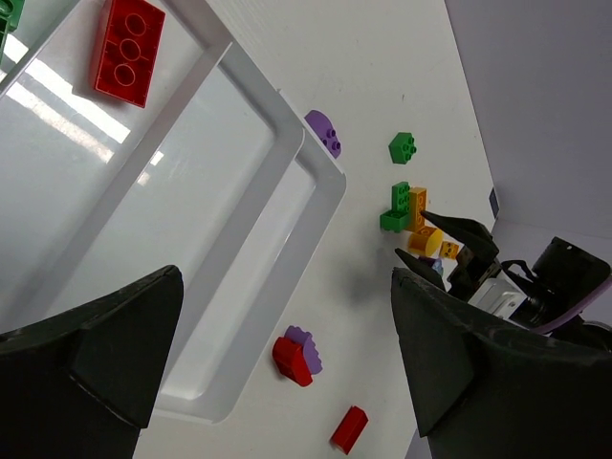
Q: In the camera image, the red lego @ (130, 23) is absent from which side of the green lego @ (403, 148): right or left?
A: right
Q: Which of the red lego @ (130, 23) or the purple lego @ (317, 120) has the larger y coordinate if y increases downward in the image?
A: the purple lego
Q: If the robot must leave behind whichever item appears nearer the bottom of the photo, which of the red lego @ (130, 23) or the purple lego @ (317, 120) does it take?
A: the red lego
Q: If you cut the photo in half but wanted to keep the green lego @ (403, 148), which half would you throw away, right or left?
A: left
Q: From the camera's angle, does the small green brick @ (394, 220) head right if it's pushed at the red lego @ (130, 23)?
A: no
